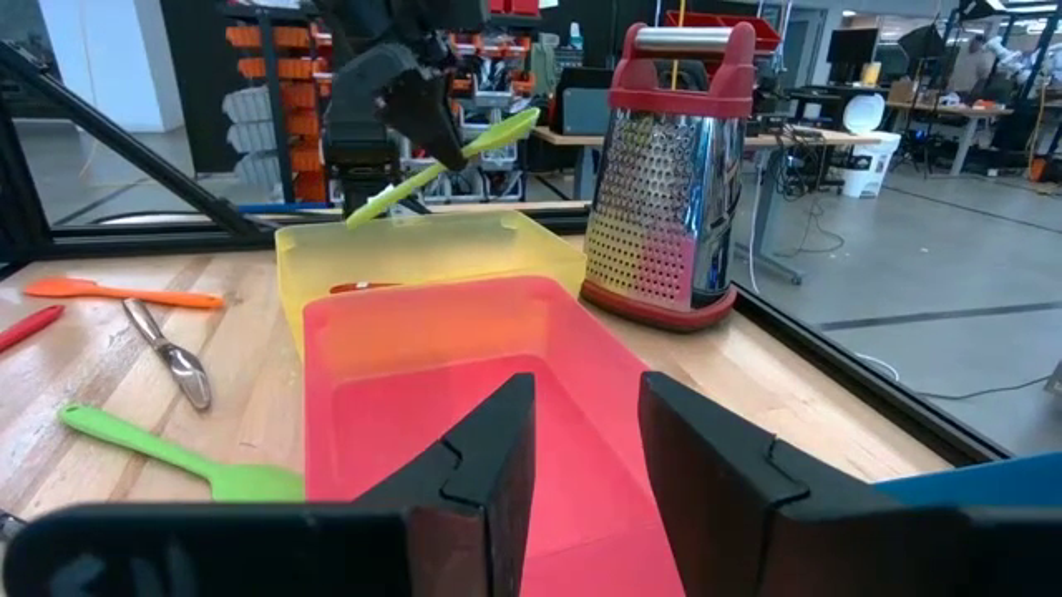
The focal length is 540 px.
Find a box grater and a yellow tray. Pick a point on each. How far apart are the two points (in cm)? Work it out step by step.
Box grater: pixel (669, 179), depth ≈ 47.2 cm
Yellow tray: pixel (443, 247), depth ≈ 60.2 cm
Difference across the image ≈ 22.5 cm
Depth difference = 60.2 − 47.2 = 13.0 cm
Distance = √(difference across the image² + depth difference²) = √(22.5² + 13.0²) = 26.0 cm
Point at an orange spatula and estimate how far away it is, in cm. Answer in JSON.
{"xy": [50, 287], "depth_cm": 53.6}
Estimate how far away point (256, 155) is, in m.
2.476
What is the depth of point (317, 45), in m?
2.216
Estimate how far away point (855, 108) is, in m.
4.157
